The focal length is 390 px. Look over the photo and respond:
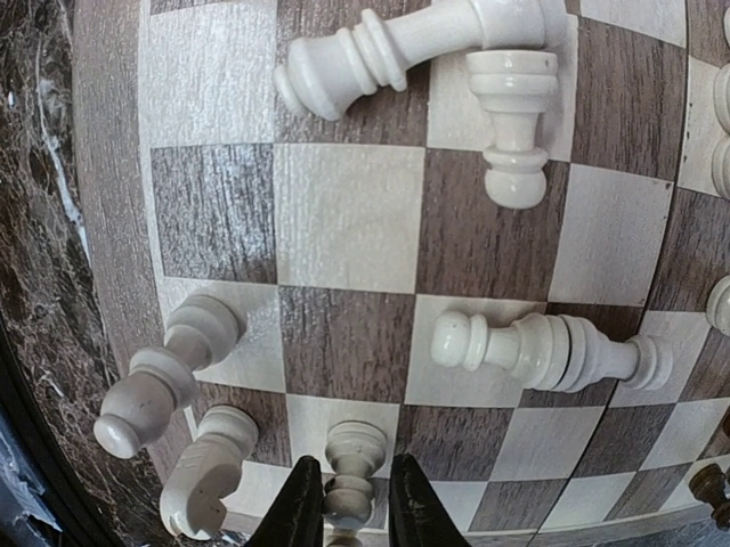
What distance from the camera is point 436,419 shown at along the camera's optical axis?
9.5cm

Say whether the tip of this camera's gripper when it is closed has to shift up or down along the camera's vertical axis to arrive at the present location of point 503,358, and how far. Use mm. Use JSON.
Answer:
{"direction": "up", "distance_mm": 35}

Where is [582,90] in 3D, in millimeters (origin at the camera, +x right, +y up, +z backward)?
(45, 36, -62)

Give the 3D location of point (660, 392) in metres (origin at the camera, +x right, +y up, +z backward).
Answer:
(0.089, -0.034, -0.086)

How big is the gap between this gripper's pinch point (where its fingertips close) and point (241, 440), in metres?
0.031

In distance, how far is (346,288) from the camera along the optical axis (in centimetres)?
8.4

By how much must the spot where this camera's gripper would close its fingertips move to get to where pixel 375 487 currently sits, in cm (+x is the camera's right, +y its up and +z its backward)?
(0.6, -1.3, -1.4)

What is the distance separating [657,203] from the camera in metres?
0.068

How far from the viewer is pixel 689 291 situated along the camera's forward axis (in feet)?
0.242

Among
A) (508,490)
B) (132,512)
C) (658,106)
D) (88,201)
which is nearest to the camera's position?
(658,106)

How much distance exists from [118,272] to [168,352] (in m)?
0.036

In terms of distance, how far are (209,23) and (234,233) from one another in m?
0.046

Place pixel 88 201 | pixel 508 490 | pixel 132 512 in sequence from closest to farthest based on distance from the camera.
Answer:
pixel 88 201
pixel 508 490
pixel 132 512

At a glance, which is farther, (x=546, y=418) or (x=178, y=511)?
(x=546, y=418)

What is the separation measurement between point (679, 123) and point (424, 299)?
71 millimetres

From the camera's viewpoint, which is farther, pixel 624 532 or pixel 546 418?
pixel 624 532

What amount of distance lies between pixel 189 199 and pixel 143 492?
18.2cm

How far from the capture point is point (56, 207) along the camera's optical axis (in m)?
0.111

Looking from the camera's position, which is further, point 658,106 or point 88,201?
point 88,201

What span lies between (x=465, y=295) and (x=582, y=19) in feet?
0.208

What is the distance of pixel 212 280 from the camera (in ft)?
0.284

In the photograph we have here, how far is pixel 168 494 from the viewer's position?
0.235 feet

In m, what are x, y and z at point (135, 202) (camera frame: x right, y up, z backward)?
(-0.052, 0.017, -0.081)

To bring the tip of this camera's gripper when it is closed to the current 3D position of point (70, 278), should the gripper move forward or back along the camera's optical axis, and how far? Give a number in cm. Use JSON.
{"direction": "forward", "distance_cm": 2.8}

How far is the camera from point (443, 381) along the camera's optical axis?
0.295 ft

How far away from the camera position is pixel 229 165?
0.250 feet
